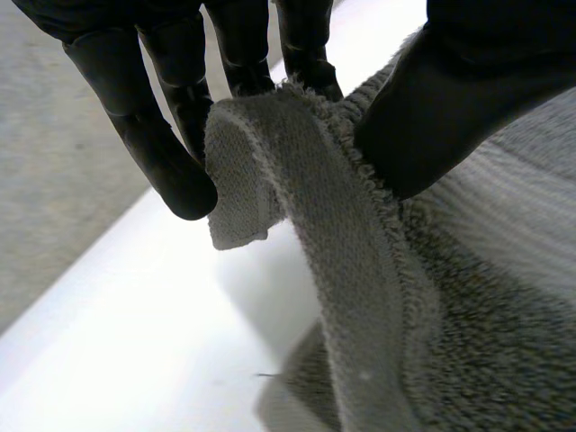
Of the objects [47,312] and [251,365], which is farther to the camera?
[47,312]

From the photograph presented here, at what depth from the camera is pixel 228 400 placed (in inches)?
6.78

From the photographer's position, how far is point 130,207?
1.637 ft

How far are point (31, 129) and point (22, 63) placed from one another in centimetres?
7.3

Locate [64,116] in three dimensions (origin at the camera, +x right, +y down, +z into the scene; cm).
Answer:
(-27.9, -12.7, 43.5)

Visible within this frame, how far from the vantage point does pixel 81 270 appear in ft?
1.44

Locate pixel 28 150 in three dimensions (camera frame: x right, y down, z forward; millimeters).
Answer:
(-315, -83, 424)

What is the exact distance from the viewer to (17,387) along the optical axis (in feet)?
1.05

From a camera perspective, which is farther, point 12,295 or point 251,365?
point 12,295

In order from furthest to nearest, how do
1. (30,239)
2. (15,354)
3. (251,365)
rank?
1. (30,239)
2. (15,354)
3. (251,365)

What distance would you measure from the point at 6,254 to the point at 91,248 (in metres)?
0.09

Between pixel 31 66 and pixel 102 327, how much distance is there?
32.2cm

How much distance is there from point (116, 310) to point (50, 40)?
0.33m

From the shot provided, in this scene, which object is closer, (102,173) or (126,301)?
(126,301)

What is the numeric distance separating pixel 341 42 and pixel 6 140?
1.391ft

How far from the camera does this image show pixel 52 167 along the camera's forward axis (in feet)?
1.45

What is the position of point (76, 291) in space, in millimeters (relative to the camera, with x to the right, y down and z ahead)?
(-242, 82, 399)

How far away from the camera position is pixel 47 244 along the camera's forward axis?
459 millimetres

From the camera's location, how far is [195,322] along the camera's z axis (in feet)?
0.75

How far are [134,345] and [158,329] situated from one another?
24mm

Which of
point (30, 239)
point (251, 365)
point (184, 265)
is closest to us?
point (251, 365)

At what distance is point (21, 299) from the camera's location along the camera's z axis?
1.503 feet

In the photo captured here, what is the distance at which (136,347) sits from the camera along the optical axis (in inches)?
9.78
